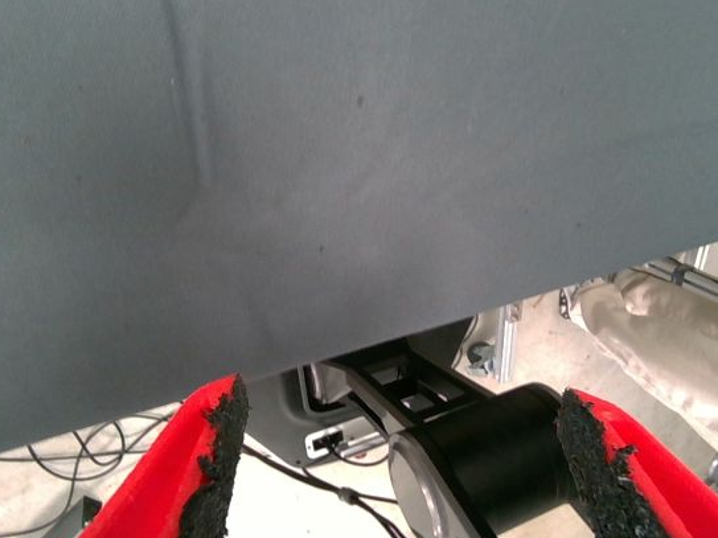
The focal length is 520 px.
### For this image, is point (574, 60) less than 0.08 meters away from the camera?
no

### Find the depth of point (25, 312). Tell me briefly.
0.135 meters or so.

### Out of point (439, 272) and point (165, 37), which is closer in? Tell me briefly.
Point (165, 37).

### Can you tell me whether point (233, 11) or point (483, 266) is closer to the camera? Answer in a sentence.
Point (233, 11) is nearer the lens.

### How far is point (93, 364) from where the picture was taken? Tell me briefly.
Close to 0.147 meters.

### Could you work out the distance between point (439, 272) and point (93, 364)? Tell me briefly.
Best guess: 0.115 meters.

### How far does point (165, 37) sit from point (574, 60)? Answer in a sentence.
It's about 0.130 meters.

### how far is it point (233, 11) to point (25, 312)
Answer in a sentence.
My estimate is 0.095 meters.

